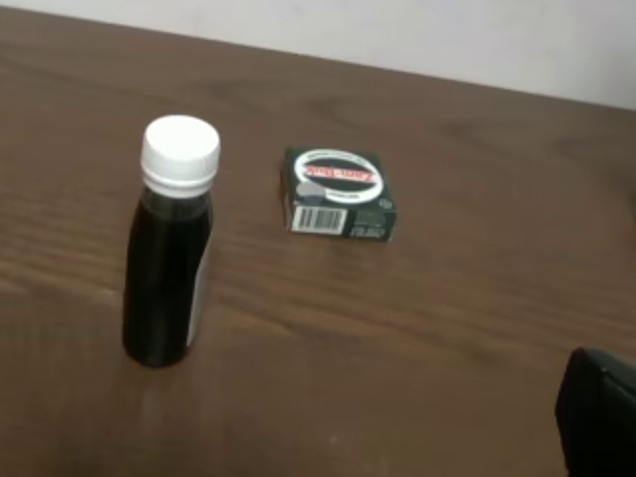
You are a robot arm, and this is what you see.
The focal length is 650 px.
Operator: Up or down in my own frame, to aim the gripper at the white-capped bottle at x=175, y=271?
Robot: down
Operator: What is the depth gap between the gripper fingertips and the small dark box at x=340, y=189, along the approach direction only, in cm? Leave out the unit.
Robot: 26.8
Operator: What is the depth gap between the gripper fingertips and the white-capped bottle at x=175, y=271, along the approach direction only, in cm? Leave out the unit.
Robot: 14.6
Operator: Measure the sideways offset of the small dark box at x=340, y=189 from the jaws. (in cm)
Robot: right by 6.1
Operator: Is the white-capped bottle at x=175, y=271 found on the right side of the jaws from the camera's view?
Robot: no
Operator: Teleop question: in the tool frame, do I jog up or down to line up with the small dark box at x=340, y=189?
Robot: down
